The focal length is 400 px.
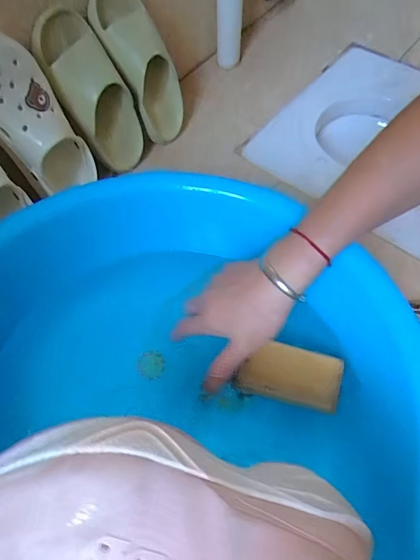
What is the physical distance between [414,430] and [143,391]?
0.298 metres

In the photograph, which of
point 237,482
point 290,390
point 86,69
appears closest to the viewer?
point 237,482

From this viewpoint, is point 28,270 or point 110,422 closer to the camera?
point 110,422

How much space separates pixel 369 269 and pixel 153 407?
29.5 cm

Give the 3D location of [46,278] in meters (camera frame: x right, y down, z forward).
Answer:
(-0.197, -0.002, 0.478)

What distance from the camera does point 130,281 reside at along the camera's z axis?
1.671 ft

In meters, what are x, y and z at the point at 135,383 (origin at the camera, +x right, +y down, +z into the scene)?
(-0.093, 0.130, 0.495)

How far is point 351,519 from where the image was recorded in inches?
9.76

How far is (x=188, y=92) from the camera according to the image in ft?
2.598

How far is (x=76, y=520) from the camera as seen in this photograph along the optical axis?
211 mm

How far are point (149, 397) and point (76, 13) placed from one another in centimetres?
52.5

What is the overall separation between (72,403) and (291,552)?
330 millimetres

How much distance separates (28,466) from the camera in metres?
0.217

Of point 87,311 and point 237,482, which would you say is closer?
point 237,482

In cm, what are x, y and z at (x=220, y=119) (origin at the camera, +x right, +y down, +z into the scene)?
(2.0, -30.9, 77.9)

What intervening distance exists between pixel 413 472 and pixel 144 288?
0.346 m

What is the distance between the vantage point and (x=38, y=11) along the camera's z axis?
53.1 cm

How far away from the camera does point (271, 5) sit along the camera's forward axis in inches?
34.69

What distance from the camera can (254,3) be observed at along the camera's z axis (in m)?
0.870

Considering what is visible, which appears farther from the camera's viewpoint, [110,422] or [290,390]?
[290,390]

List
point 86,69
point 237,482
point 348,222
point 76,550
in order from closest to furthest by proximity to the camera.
point 76,550, point 237,482, point 348,222, point 86,69

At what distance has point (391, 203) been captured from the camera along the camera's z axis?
32.6 cm
